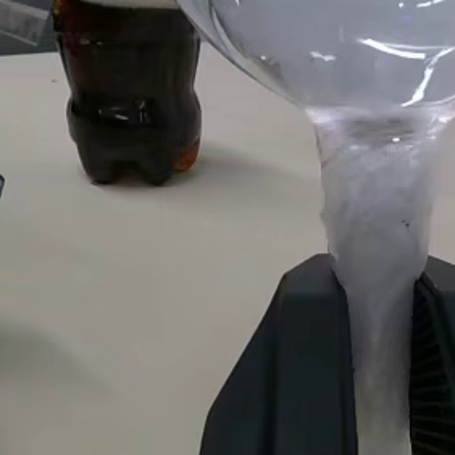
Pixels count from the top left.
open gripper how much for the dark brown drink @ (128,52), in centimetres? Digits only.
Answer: 5.5
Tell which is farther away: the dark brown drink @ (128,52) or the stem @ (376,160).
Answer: dark brown drink
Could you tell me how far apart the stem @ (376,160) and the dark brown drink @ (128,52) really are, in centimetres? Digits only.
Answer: 22.4
